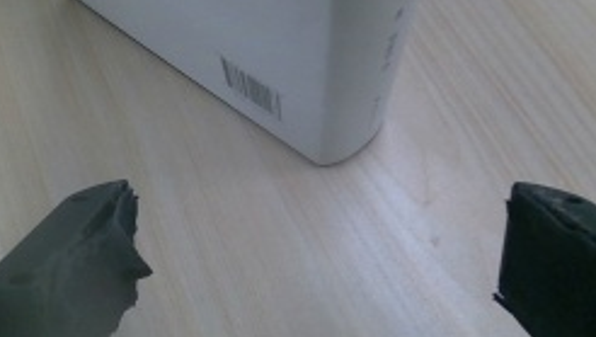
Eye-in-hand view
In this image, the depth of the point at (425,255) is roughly 19.5 centimeters.
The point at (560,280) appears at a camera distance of 8.2 centimeters.
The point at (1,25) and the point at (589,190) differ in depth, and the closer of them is the point at (589,190).
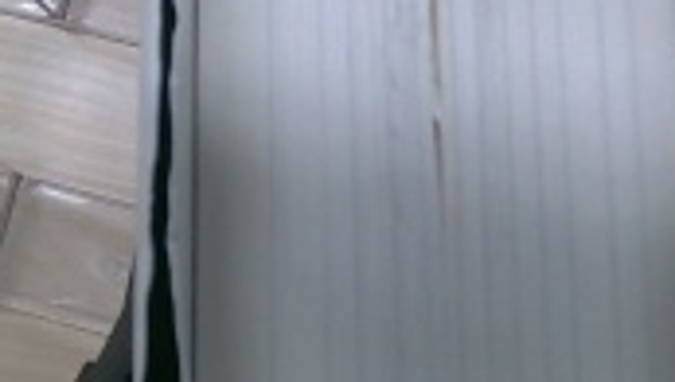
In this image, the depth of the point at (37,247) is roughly 29.1 centimeters.
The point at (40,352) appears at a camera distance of 28.7 centimeters.
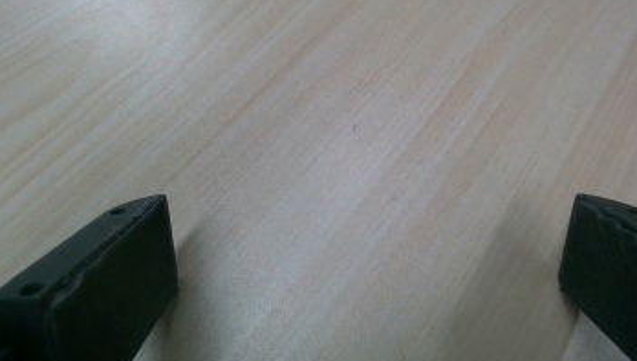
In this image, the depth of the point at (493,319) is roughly 9.3 centimeters.
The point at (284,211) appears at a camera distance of 10.9 centimeters.
